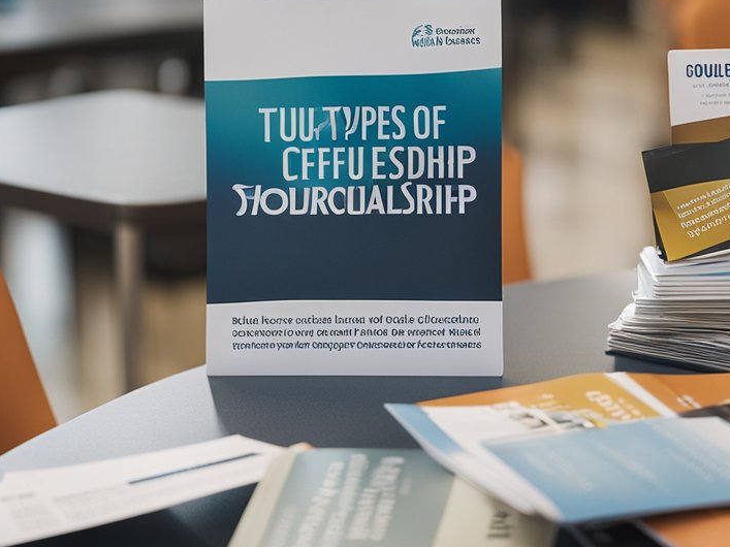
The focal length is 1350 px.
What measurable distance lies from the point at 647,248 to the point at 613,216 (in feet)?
13.0

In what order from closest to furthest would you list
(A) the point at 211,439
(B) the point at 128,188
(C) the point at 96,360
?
1. (A) the point at 211,439
2. (B) the point at 128,188
3. (C) the point at 96,360

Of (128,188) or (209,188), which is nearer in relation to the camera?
(209,188)

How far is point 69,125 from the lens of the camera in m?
2.85

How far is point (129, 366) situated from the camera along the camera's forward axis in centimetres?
255

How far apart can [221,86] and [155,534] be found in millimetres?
464

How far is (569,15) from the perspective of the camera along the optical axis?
1340 cm

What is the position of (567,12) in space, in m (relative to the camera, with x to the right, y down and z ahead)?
(2.04, -2.63, 13.42)

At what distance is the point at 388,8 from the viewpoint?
1.27 meters

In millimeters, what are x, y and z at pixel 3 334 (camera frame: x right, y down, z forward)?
(-402, 68, 1542)

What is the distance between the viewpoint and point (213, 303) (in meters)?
1.30

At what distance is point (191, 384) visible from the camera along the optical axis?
4.27 feet

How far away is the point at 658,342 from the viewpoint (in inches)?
52.4

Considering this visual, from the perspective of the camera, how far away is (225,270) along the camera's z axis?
4.28ft

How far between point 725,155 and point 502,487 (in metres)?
0.53

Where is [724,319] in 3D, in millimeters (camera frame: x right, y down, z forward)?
(356, 46, 1314)

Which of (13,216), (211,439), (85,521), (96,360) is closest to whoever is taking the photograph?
(85,521)

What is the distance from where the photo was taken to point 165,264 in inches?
180

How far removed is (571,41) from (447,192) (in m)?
10.8

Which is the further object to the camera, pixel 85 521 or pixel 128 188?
pixel 128 188

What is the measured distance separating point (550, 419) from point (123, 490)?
0.34 metres

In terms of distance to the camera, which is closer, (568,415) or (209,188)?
(568,415)

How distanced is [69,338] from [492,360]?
295 centimetres
